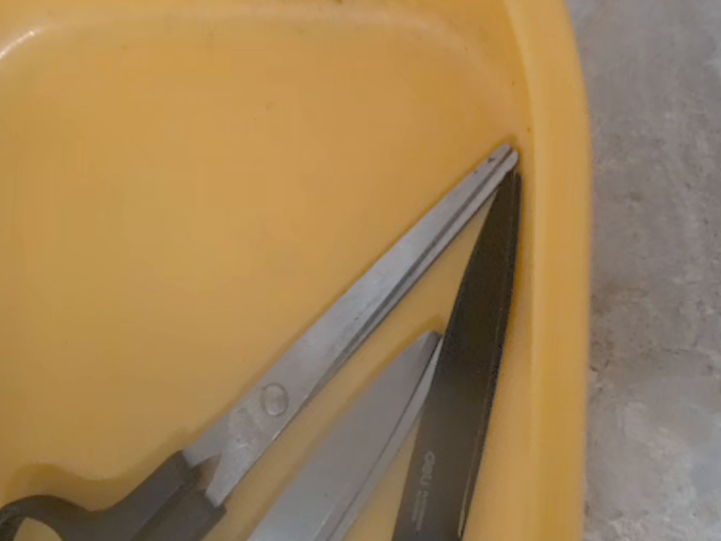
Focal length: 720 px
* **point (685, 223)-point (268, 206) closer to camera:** Point (685, 223)
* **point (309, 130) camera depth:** 15.8 cm
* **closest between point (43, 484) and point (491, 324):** Point (491, 324)
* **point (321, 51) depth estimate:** 15.5 cm
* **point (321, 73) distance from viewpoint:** 15.5 cm
